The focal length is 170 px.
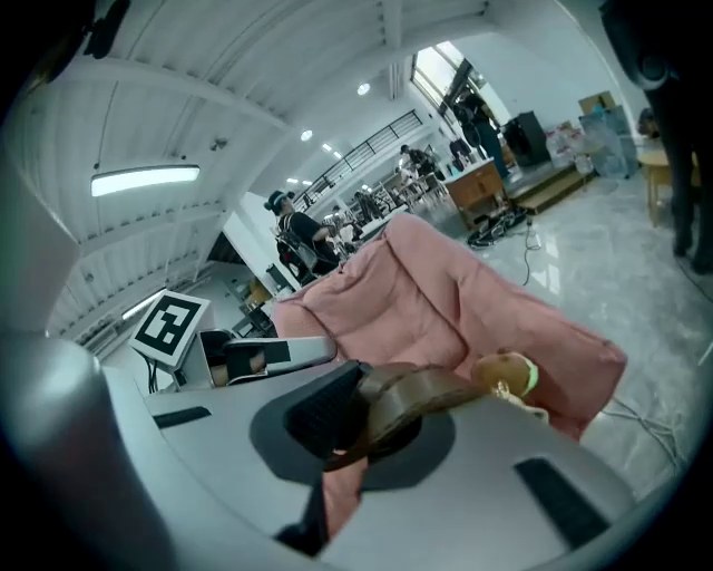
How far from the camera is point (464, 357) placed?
1.383 ft

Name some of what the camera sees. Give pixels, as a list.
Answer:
- plush charm [502,375]

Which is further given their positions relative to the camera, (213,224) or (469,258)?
(213,224)

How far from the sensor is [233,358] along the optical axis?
4.33 inches

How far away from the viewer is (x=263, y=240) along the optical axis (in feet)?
8.495

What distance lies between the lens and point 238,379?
4.12 inches

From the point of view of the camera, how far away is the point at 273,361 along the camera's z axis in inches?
4.78

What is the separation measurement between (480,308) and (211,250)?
4774 mm

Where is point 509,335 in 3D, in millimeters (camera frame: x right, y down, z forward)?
(304, 107, 263)

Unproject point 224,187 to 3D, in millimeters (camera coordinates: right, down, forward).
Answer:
(-2272, -1600, 2190)

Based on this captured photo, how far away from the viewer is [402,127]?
3.689 m

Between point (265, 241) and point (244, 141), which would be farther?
point (265, 241)

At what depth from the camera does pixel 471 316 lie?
14.83 inches

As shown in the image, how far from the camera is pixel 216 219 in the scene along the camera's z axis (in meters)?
2.514

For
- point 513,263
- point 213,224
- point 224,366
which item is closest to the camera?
point 224,366

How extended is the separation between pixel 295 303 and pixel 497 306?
592 mm

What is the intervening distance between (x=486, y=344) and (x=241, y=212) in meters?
3.394

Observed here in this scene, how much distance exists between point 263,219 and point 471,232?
339.4 centimetres
